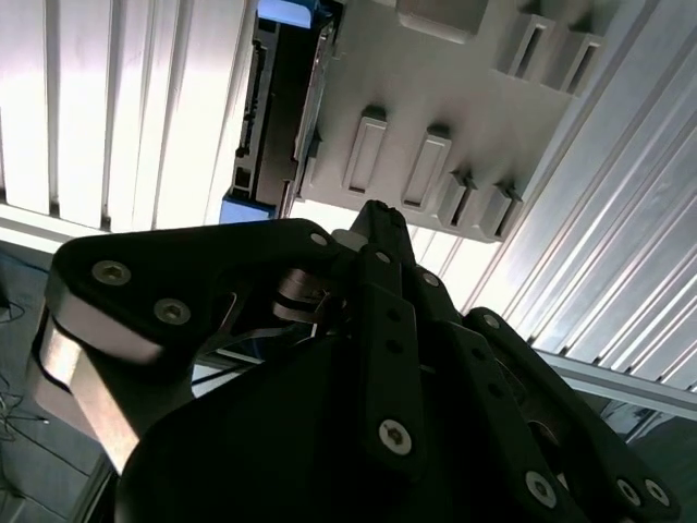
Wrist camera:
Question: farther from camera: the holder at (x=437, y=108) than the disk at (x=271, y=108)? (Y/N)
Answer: Y

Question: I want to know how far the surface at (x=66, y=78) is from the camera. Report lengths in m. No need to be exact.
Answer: 0.29

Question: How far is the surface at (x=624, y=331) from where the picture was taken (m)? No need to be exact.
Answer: 0.41

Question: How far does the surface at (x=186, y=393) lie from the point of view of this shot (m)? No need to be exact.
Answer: 0.08

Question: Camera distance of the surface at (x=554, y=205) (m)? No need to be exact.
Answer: 0.34

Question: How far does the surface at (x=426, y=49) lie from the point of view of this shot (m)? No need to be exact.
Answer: 0.27

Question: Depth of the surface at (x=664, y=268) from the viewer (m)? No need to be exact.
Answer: 0.37

